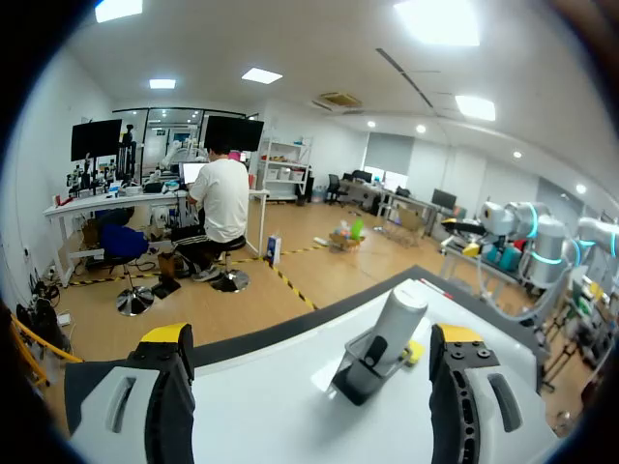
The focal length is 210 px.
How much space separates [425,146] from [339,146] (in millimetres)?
2380

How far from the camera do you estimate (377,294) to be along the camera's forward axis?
557 mm

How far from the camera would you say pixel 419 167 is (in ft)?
15.155

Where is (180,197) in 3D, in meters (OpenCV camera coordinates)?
(-1.097, -0.341, 1.389)

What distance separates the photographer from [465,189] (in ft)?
12.468

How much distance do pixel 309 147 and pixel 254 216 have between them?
2.346 meters

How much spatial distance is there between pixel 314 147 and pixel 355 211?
2.017 meters

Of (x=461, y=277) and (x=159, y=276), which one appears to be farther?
(x=461, y=277)

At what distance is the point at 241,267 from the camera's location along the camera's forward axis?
1966 millimetres

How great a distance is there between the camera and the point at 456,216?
3.907m

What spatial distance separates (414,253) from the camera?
10.576 feet

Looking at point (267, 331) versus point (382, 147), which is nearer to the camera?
point (267, 331)

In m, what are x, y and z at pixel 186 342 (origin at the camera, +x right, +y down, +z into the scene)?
(-0.063, 0.051, 0.077)

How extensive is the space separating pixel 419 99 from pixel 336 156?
3168mm

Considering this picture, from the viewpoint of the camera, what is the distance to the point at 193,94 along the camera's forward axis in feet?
11.069

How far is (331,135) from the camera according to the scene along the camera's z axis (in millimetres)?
5074
